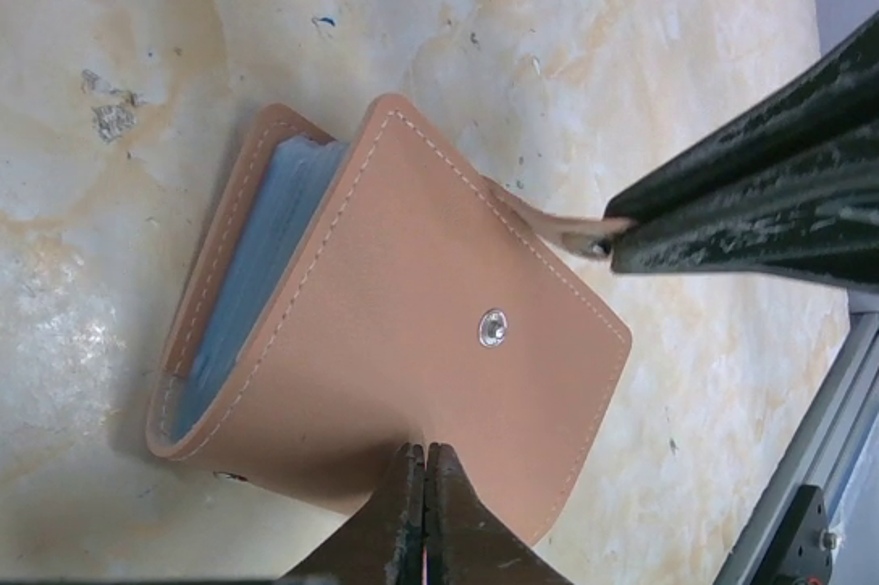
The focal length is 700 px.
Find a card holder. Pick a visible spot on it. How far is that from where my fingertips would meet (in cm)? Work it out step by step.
Where the fingertips would meet: at (425, 461), depth ~ 14.9 cm
Card holder: at (386, 325), depth ~ 13.5 cm
Forward = object depth - fingertip depth = 13.5 - 14.9 = -1.4 cm
Right of the fingertips ~ -0.7 cm
Down from the fingertips ~ -2.8 cm
Distance = sqrt(forward**2 + right**2 + down**2) = sqrt((-1.4)**2 + (-0.7)**2 + (-2.8)**2) = 3.2 cm
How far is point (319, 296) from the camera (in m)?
0.124
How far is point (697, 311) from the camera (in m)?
0.308
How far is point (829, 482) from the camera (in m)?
0.459
